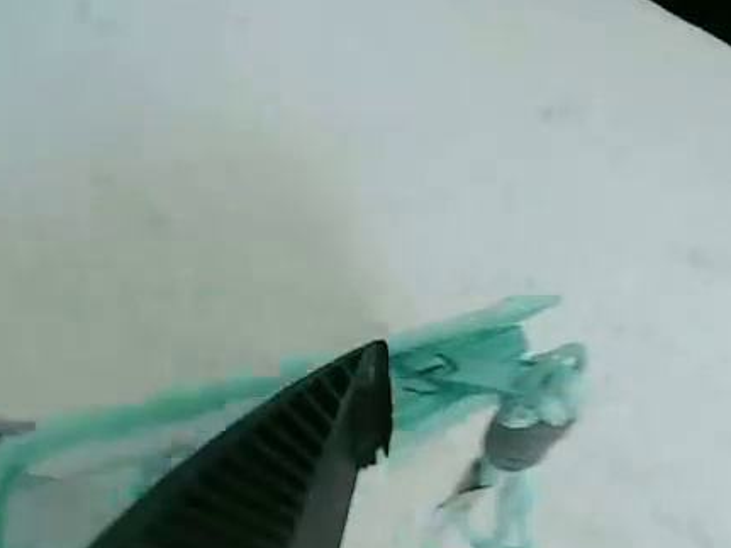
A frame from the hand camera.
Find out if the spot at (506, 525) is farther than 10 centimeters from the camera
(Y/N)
Y
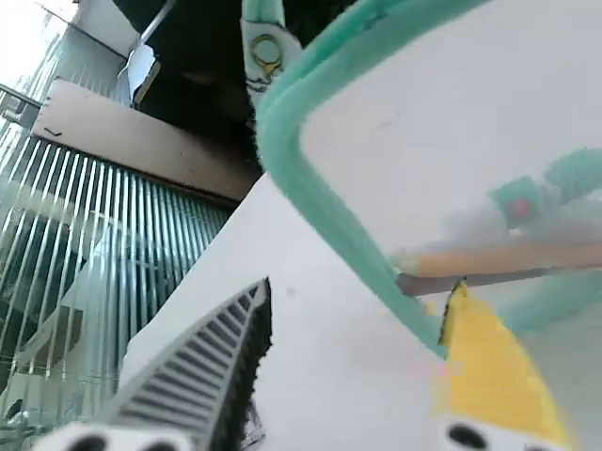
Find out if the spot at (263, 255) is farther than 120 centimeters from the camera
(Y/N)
N
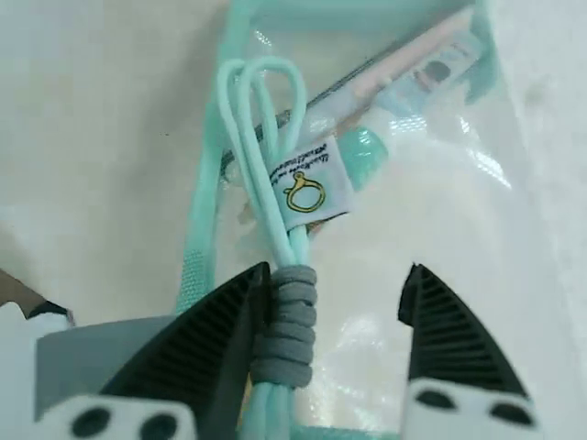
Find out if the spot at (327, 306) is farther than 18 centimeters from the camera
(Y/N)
Y
